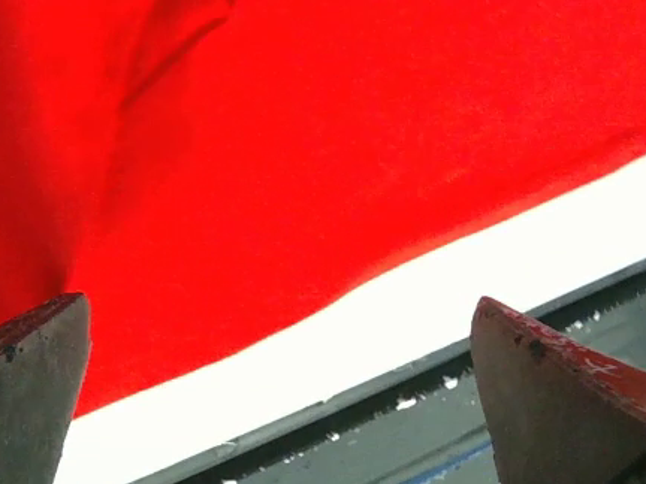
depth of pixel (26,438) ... 0.11 m
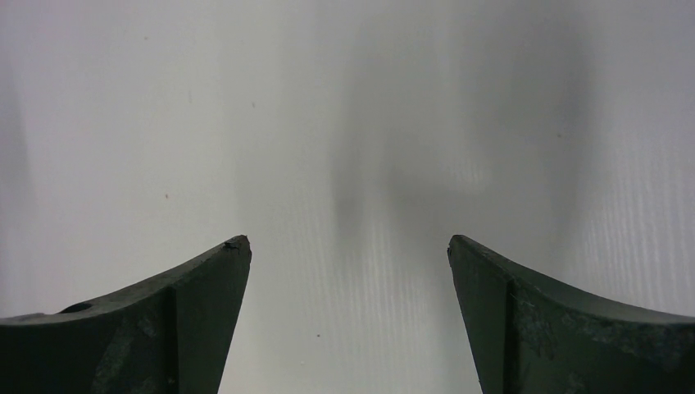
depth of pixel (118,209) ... 0.32 m
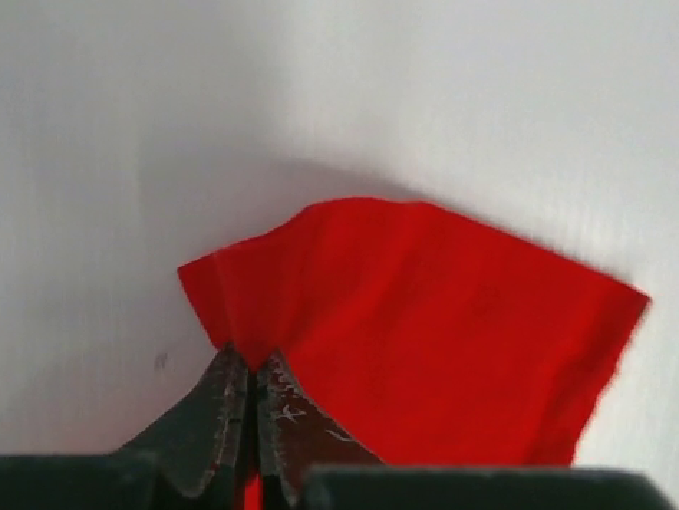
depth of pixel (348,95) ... 0.15 m
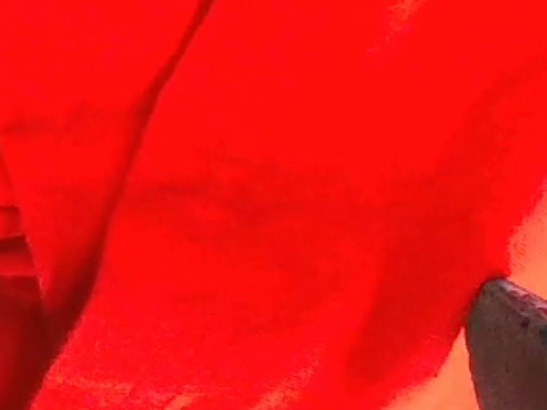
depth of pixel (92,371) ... 0.15 m
